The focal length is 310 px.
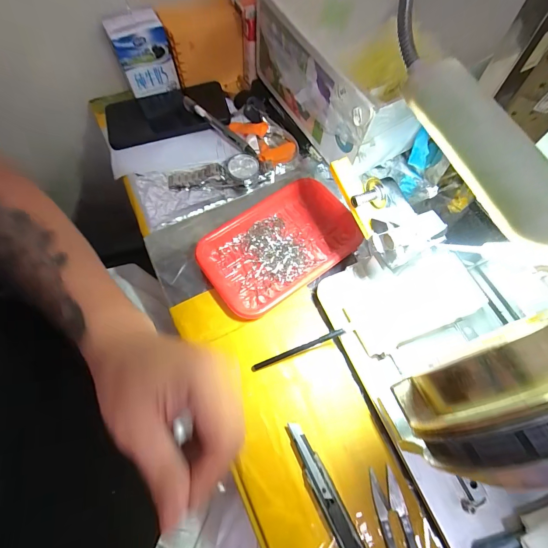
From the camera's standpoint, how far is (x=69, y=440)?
9.85 inches

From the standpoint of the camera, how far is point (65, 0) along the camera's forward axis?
439mm

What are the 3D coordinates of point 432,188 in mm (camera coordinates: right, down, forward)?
(194, -104, 386)

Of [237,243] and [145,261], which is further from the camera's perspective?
[145,261]

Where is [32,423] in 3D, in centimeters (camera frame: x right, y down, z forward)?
(-18.5, 11.5, 24.1)

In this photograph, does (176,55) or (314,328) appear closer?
(314,328)

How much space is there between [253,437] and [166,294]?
0.538 ft

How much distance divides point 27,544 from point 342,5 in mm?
666

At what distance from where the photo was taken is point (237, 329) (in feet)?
1.025

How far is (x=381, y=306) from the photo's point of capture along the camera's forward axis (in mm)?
301

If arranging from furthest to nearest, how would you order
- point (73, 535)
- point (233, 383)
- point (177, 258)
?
point (177, 258) > point (73, 535) > point (233, 383)

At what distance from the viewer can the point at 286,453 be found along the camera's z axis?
0.267 m

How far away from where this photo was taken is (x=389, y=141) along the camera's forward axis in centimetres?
35.3

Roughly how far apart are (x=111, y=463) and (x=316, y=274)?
245 mm

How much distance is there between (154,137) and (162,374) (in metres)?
0.376

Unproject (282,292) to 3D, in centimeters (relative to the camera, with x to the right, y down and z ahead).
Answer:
(0.8, 1.9, 31.8)

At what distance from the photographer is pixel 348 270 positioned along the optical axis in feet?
1.032

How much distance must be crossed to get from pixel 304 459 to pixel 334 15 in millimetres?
557

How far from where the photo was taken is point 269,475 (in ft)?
0.851

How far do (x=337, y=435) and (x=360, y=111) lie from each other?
11.64 inches

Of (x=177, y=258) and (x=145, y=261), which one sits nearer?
(x=177, y=258)

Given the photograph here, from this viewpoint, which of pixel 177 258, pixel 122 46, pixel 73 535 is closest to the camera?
pixel 73 535

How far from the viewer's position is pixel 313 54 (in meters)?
0.320
